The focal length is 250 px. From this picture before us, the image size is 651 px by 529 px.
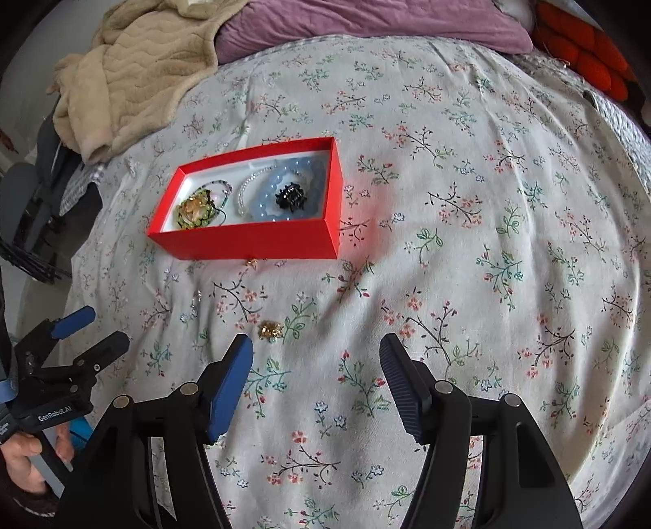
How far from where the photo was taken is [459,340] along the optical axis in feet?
0.51

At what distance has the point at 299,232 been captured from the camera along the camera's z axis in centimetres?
18.0

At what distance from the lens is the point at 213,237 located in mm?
197

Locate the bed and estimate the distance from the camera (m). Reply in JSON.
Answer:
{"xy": [488, 244], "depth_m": 0.174}

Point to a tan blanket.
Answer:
(134,73)

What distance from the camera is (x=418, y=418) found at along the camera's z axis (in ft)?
0.22

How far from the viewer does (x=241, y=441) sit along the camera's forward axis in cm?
16.2

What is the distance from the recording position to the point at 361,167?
0.24 meters

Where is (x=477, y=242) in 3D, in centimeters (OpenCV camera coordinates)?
(13.2, -2.7, 17.7)

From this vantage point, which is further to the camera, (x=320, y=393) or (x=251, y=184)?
(x=251, y=184)

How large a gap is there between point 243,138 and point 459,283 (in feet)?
1.03

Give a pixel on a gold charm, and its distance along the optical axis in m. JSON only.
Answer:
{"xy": [271, 330], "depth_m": 0.200}

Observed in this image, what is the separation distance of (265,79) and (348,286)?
14.30 inches

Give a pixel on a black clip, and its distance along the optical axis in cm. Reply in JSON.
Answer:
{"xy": [291, 196], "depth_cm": 19.0}

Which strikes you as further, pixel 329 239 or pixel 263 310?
pixel 263 310

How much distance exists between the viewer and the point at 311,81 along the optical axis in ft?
0.96

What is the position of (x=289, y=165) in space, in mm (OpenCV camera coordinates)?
(-26, -101, 213)

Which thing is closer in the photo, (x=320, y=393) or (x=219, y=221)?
(x=320, y=393)

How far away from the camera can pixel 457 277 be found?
0.17 metres

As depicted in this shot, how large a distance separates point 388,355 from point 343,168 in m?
0.21

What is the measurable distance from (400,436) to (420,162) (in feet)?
0.80
